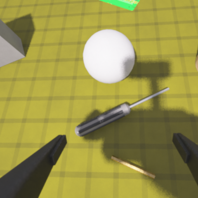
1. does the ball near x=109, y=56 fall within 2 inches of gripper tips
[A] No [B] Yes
[A]
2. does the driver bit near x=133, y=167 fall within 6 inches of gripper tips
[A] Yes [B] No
[A]
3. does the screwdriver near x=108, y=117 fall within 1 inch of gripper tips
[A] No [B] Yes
[A]
